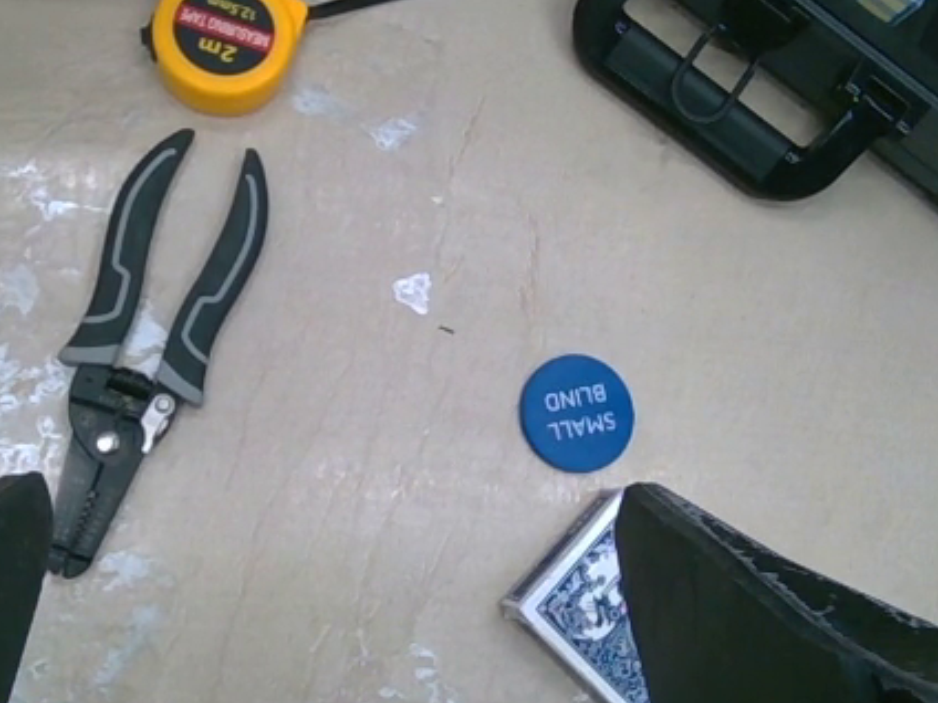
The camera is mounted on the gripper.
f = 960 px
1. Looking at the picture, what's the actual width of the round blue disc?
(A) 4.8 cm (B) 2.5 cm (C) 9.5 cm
A
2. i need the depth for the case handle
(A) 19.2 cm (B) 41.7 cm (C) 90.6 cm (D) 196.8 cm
B
